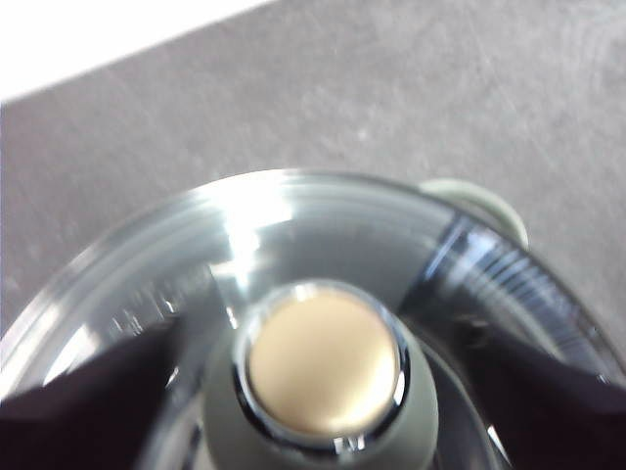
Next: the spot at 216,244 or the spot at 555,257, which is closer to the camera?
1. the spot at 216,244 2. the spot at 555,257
1
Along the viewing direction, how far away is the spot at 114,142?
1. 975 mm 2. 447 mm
2
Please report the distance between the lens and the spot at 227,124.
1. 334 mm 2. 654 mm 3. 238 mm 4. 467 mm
4
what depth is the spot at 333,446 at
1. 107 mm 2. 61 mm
1
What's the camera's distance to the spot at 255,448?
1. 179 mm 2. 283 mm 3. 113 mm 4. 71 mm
3
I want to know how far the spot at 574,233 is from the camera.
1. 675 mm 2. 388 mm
2
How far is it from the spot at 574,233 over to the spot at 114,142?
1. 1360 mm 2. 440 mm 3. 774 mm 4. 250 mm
2
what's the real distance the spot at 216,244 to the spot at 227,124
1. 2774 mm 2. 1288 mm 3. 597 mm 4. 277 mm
4
